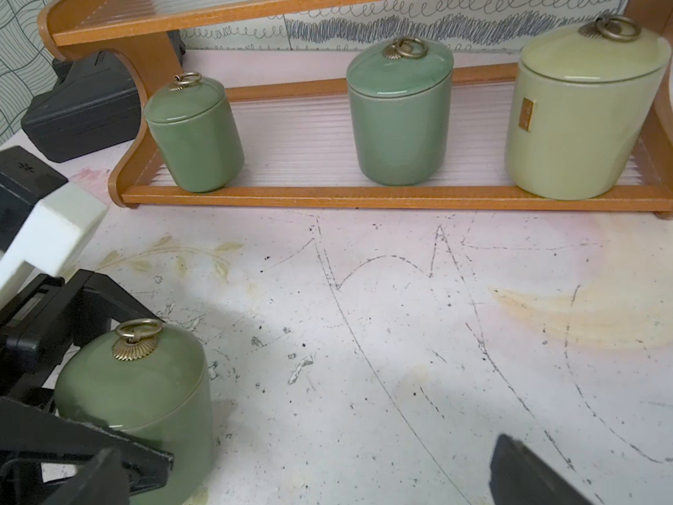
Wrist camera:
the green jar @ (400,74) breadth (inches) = 2.9
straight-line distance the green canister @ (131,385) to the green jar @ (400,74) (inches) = 9.8
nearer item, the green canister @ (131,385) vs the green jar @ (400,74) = green canister
